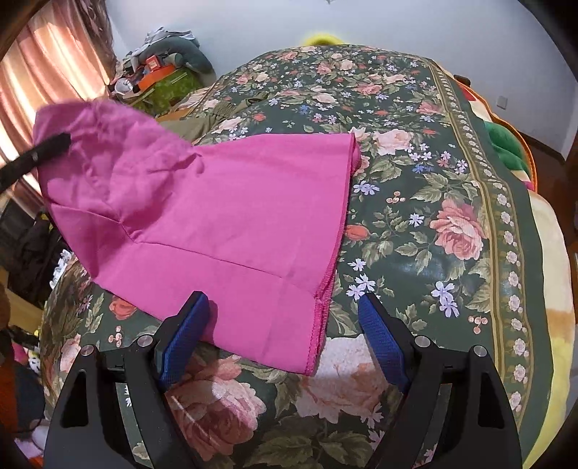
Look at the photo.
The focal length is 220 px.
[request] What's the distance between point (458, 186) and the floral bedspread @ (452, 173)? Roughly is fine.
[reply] My estimate is 1 in.
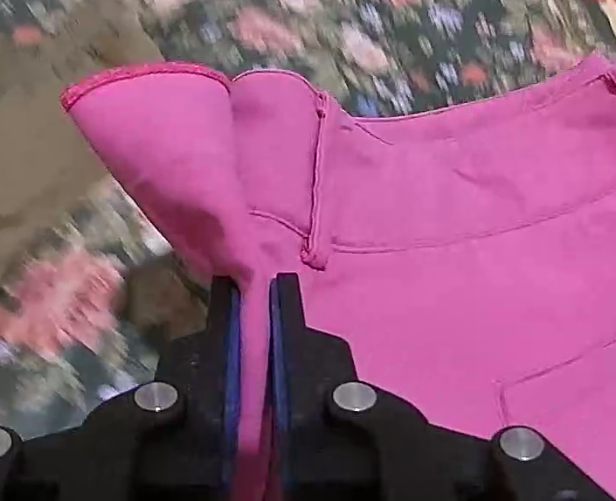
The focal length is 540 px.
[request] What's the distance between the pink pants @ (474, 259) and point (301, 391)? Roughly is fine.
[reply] My estimate is 3 in.
